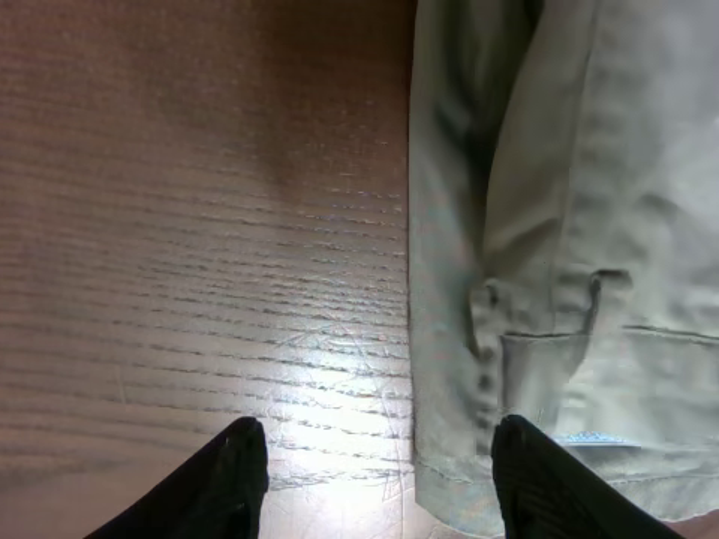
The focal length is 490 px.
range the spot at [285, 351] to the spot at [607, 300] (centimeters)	10.7
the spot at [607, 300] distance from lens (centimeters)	15.3
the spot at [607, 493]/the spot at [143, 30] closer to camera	spot at [607, 493]
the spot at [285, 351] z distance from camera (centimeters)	16.5
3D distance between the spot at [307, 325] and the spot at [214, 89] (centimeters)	7.7
